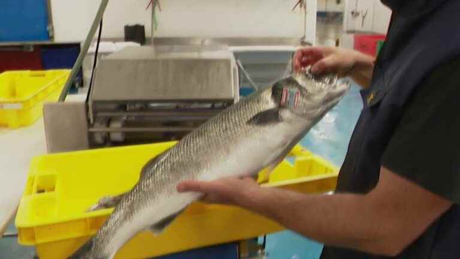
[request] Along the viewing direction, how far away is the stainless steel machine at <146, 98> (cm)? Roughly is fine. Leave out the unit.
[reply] 231
